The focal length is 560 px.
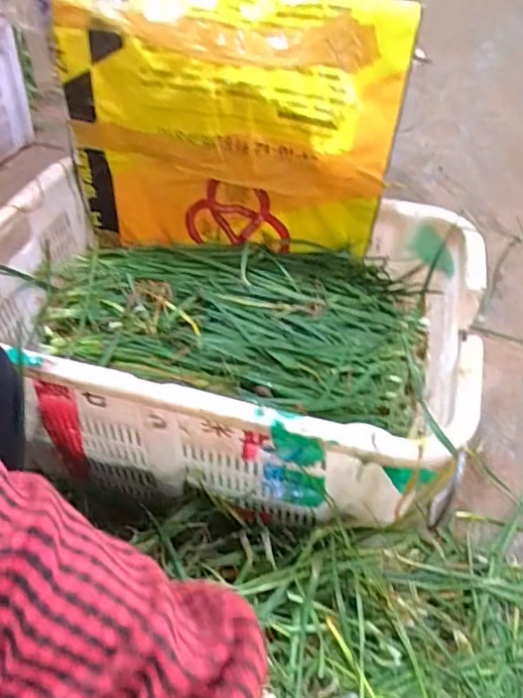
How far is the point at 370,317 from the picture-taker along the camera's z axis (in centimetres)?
91.3

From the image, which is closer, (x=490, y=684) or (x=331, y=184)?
(x=490, y=684)

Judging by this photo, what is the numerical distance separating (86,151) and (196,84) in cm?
23.1

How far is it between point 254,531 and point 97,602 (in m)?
0.509

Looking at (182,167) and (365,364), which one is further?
(182,167)

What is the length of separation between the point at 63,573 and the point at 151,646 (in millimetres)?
56

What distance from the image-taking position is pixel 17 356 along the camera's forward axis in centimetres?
61.9

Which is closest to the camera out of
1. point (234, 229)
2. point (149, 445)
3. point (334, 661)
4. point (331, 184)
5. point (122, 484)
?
point (334, 661)

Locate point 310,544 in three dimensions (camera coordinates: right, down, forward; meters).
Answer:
(0.063, 0.251, 0.716)

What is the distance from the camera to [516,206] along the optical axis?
1.612m

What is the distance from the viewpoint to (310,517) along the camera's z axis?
2.419 feet

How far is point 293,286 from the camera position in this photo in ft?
3.122

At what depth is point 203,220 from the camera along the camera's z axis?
3.203ft

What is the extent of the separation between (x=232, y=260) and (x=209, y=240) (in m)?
0.076

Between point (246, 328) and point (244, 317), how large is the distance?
0.025 meters

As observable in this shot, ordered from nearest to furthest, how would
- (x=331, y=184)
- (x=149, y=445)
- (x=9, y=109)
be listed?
(x=149, y=445) < (x=331, y=184) < (x=9, y=109)

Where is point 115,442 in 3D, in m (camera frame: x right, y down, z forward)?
(-0.188, 0.120, 0.722)

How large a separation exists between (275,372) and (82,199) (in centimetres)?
48.6

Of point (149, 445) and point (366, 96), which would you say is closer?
point (149, 445)

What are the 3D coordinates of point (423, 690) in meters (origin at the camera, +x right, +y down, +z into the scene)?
(0.178, 0.376, 0.608)

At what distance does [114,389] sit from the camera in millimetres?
603

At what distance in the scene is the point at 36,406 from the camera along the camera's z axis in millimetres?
721

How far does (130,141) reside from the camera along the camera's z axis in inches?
35.92
